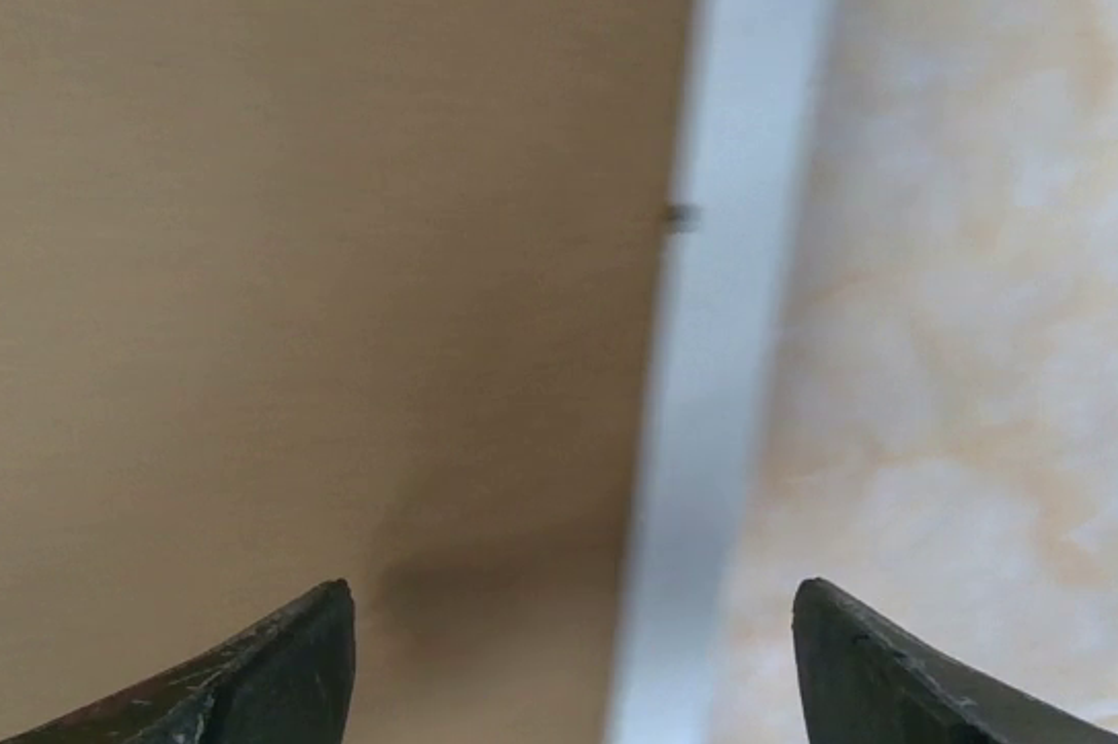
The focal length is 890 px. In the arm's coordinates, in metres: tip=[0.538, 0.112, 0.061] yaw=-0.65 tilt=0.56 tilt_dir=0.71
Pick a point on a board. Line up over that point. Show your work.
Board: pixel (138, 286)
Spot straight below the gripper: (557, 529)
Error right in the picture ≈ -0.070 m
Error up in the picture ≈ 0.050 m
Picture right, in the arm's axes = (cos(yaw), sin(yaw)) = (cos(-0.65), sin(-0.65)) = (0.796, -0.605)
Picture up, in the arm's axes = (-sin(yaw), cos(yaw)) = (0.605, 0.796)
Move = error right × picture right + error up × picture up = -0.070 × (0.796, -0.605) + 0.050 × (0.605, 0.796) = (-0.025, 0.082) m
Target = tip + move = (0.538, 0.112) + (-0.025, 0.082) = (0.513, 0.194) m
Length of the move = √((-0.025)² + 0.082²) = 0.086 m
Lined up already (within 0.02 m)? 0.086 ≥ 0.02, so no
